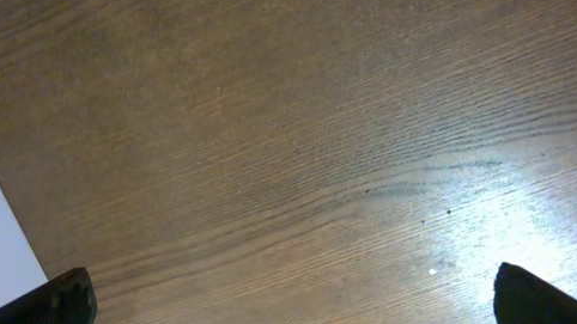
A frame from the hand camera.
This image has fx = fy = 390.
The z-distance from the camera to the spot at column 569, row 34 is 22 cm.
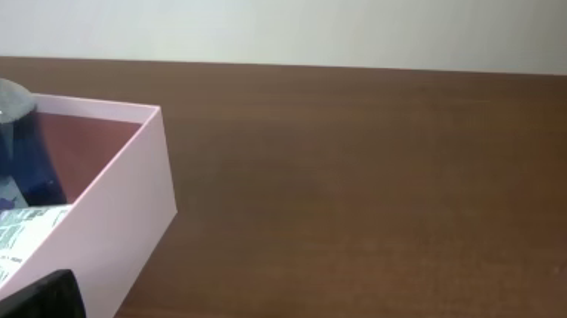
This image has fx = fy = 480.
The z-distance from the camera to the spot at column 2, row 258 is 27 cm.
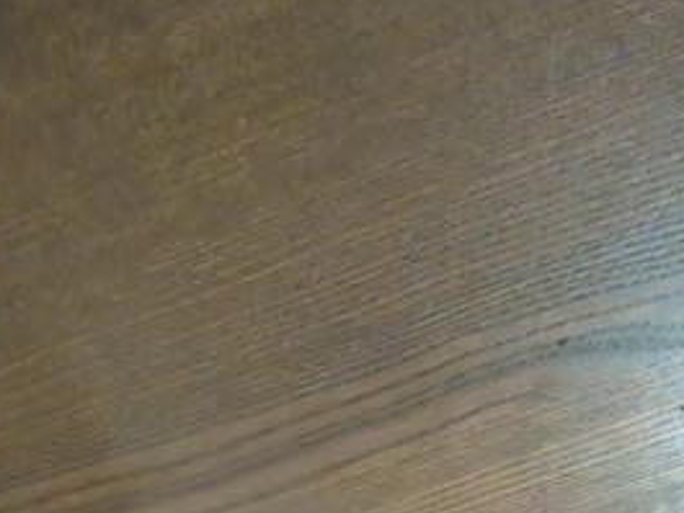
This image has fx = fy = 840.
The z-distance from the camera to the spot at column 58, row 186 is 24 cm.
